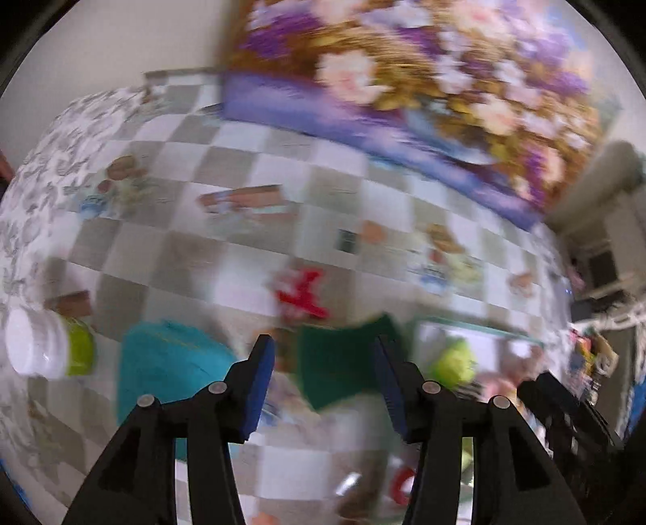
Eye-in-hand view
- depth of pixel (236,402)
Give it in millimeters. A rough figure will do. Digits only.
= 71
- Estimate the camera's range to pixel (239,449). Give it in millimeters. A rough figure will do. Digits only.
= 177
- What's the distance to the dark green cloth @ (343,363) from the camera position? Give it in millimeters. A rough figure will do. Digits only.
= 197
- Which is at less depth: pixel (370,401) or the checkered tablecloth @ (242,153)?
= pixel (370,401)
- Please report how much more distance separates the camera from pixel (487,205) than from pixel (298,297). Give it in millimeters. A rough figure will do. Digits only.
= 118
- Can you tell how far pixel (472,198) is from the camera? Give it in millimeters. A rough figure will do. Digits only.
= 348
